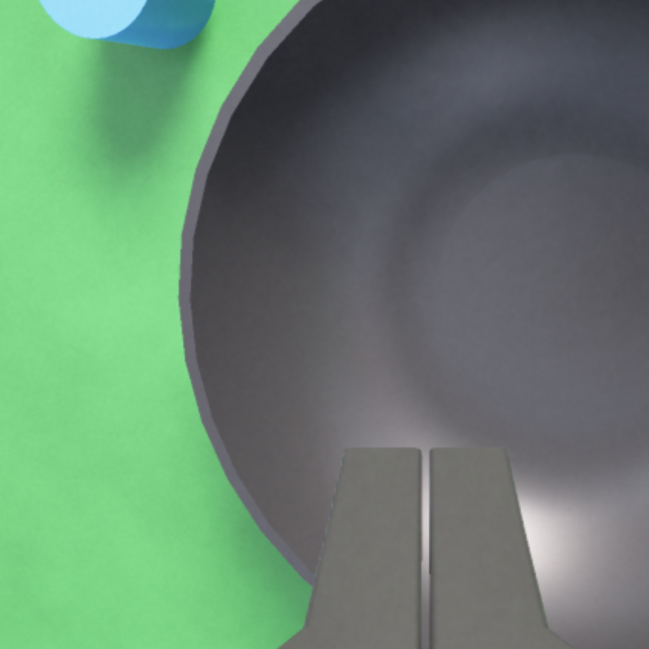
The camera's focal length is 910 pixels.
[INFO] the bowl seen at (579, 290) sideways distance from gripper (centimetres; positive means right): 4
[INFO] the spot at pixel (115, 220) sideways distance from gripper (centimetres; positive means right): -9
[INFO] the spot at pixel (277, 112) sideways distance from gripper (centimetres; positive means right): -3
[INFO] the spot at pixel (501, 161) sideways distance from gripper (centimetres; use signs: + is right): 2
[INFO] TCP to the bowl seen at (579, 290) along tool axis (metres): 0.11
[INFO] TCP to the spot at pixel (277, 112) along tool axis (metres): 0.11
